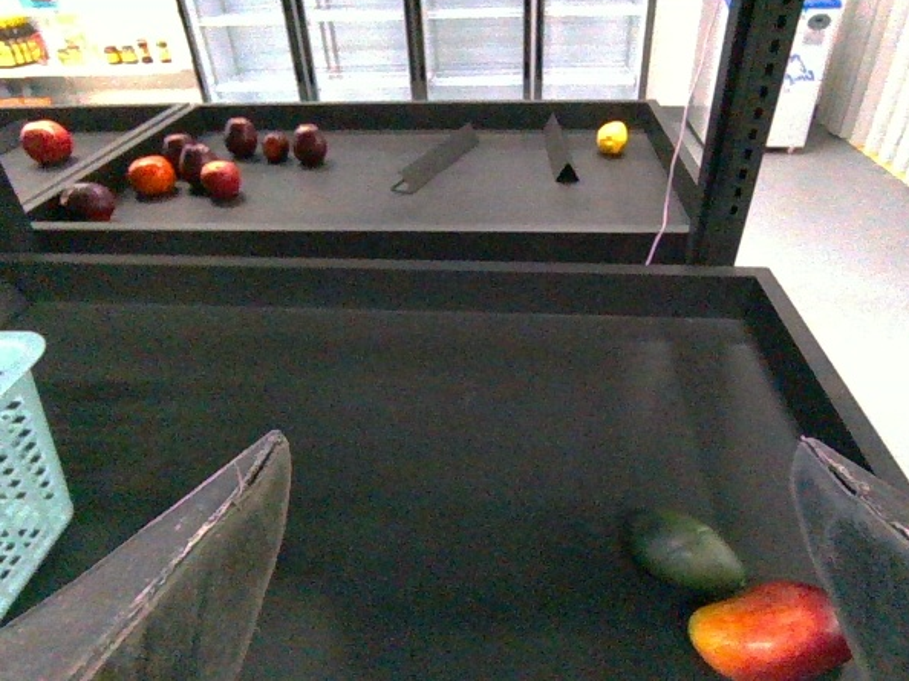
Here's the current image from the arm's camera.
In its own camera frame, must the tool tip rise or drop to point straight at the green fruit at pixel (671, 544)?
down
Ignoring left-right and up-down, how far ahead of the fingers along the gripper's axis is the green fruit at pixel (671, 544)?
26.1 cm
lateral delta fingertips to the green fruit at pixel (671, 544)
right 13.8 cm
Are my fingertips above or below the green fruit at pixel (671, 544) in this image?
above
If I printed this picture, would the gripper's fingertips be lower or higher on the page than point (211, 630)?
higher
